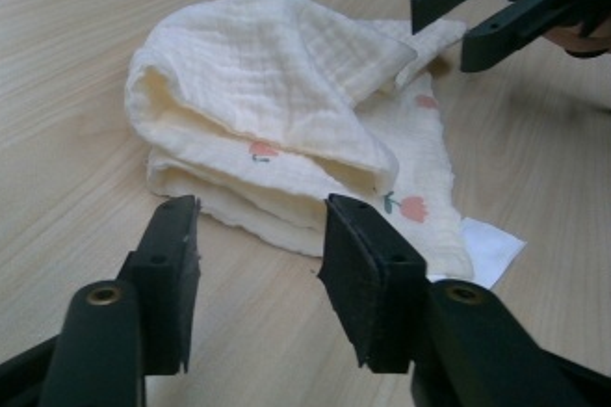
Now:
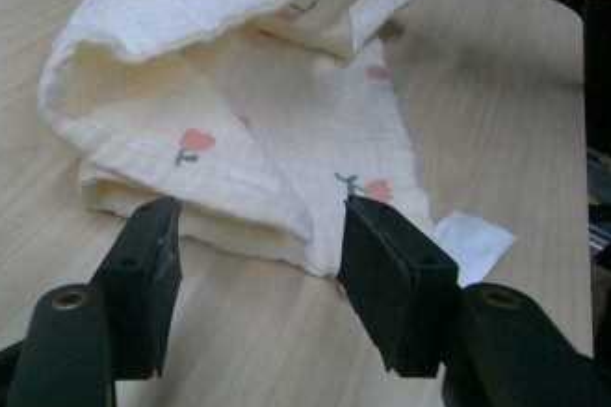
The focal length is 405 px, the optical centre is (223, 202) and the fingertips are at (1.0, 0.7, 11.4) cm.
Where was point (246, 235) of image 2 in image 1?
[290, 230]
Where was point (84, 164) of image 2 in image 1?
[156, 152]
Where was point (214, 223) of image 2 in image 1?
[262, 217]
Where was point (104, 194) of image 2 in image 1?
[168, 181]
